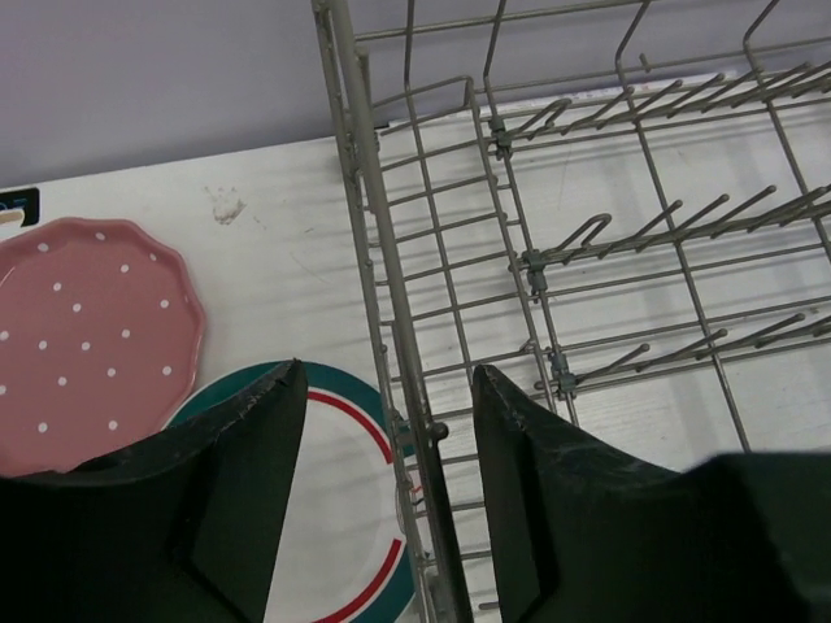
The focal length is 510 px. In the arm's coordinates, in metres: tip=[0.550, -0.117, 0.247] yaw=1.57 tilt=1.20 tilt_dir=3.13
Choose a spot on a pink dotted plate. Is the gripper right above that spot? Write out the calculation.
Pink dotted plate: pixel (78, 338)
Where the gripper would land: (392, 435)
Gap right in the picture ≈ -0.233 m
Gap up in the picture ≈ 0.069 m
Picture right, in the arm's axes = (cos(yaw), sin(yaw)) = (cos(1.57), sin(1.57)) = (0.001, 1.000)
Picture up, in the arm's axes = (-sin(yaw), cos(yaw)) = (-1.000, 0.001)
Move = gap right × picture right + gap up × picture up = -0.233 × (0.001, 1.000) + 0.069 × (-1.000, 0.001) = (-0.069, -0.233) m
Goal = tip + move = (0.550, -0.117) + (-0.069, -0.233) = (0.481, -0.350) m
Distance to move = √((-0.069)² + (-0.233)²) = 0.243 m
Lined up (within 0.02 m)? 0.243 ≥ 0.02, so no
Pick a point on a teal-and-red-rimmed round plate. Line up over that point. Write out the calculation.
Teal-and-red-rimmed round plate: pixel (331, 521)
Where the gripper would land: (392, 435)
Gap right in the picture ≈ -0.040 m
Gap up in the picture ≈ -0.056 m
Picture right, in the arm's axes = (cos(yaw), sin(yaw)) = (cos(1.57), sin(1.57)) = (0.001, 1.000)
Picture up, in the arm's axes = (-sin(yaw), cos(yaw)) = (-1.000, 0.001)
Move = gap right × picture right + gap up × picture up = -0.040 × (0.001, 1.000) + (-0.056) × (-1.000, 0.001) = (0.056, -0.040) m
Goal = tip + move = (0.550, -0.117) + (0.056, -0.040) = (0.606, -0.157) m
Distance to move = √(0.056² + (-0.040)²) = 0.069 m
Already lined up (within 0.02 m)? 0.069 ≥ 0.02, so no
